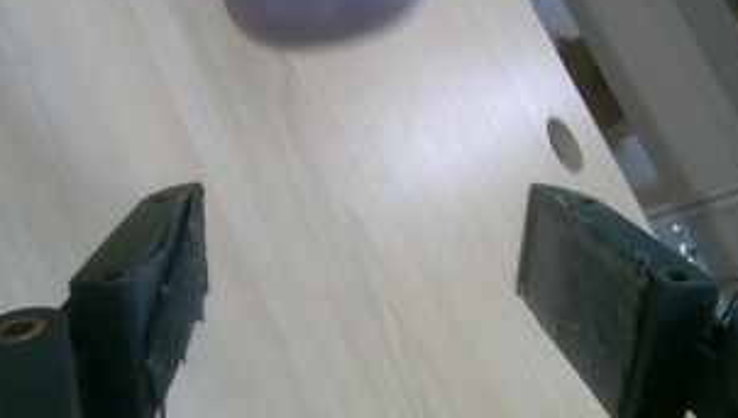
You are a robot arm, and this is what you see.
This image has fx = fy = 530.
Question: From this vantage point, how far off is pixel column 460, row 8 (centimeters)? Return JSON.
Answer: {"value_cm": 41.5}

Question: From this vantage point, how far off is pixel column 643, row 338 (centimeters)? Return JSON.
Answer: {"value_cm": 7.4}

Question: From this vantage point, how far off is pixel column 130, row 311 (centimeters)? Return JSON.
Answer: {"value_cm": 6.5}

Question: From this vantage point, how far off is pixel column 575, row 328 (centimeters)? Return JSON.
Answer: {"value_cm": 8.7}

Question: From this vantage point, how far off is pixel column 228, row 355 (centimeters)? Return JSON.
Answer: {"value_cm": 19.5}

